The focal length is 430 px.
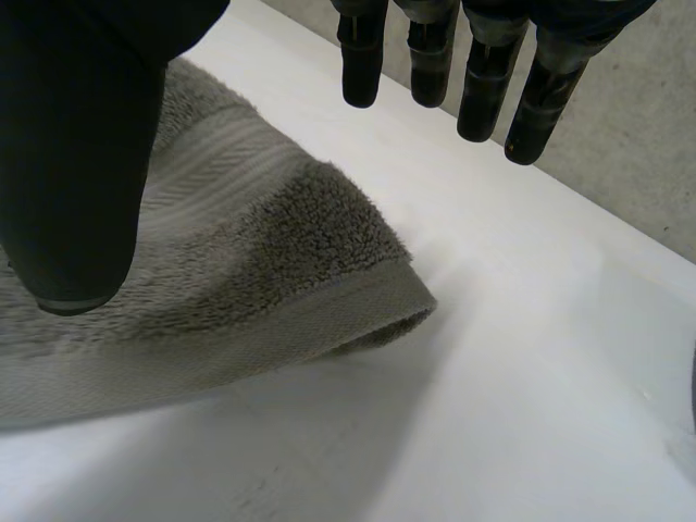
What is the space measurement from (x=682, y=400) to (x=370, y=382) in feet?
0.68

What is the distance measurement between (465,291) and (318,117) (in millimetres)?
212

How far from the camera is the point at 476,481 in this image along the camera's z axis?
0.16m

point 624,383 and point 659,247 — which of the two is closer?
point 624,383

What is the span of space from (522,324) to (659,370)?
105mm

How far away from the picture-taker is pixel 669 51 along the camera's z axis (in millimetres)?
465

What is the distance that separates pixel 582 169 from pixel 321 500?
21.82 inches

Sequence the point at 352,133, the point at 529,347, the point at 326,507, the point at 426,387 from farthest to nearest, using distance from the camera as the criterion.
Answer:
the point at 352,133 → the point at 529,347 → the point at 426,387 → the point at 326,507

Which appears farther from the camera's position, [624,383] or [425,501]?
[624,383]

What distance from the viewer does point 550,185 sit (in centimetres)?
52.7

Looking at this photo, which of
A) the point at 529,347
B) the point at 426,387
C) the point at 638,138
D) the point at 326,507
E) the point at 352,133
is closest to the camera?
the point at 326,507

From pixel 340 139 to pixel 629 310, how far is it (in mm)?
260

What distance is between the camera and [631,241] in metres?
0.47

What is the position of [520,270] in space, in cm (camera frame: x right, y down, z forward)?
(12.3, 0.9, 29.9)

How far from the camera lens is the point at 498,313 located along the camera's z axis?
24.6 cm

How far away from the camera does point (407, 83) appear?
24.84 inches

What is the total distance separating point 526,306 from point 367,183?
136mm

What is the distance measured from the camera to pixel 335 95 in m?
0.45

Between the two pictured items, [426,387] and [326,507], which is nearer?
[326,507]

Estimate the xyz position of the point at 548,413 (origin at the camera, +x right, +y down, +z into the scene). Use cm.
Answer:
(9.5, 7.3, 19.8)

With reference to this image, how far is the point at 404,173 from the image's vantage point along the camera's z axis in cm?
35.4

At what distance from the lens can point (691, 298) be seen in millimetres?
404

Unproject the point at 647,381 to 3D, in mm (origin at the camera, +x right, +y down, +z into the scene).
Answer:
(181, 74, 253)
